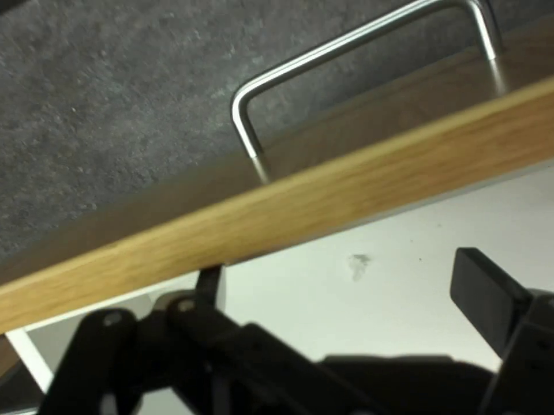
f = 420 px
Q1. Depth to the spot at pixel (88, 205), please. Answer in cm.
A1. 110.0

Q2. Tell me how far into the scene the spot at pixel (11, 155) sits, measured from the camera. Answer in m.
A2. 1.089

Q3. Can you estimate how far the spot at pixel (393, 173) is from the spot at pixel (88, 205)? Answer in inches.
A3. 44.0

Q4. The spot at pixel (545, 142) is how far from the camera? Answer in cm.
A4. 10.9

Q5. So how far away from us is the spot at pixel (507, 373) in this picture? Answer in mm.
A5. 84

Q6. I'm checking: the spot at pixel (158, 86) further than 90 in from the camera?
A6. Nope

